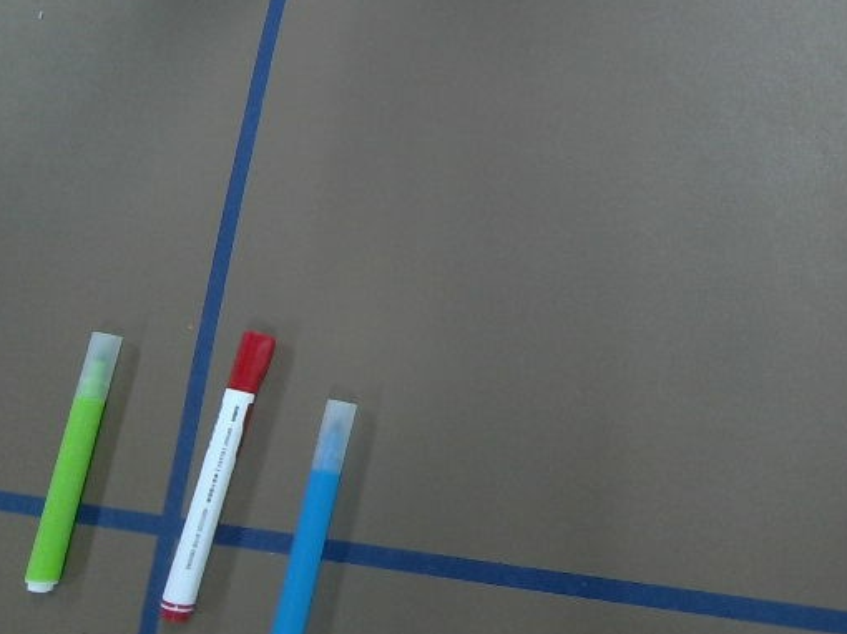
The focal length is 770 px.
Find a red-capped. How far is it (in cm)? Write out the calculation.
Position in the image: (251, 364)
Endpoints: (242, 390), (261, 335)
Apparent span = sqrt((261 - 242)^2 + (390 - 335)^2) = 58 px
Physical span ≈ 3.0 cm
Distance = focal length * physical span / apparent span = 770 * 3.0 / 58 = 39.8 cm
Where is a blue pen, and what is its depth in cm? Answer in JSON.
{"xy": [308, 550], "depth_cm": 37.2}
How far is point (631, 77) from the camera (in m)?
0.42
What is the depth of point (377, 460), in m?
0.39
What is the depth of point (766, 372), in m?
0.38
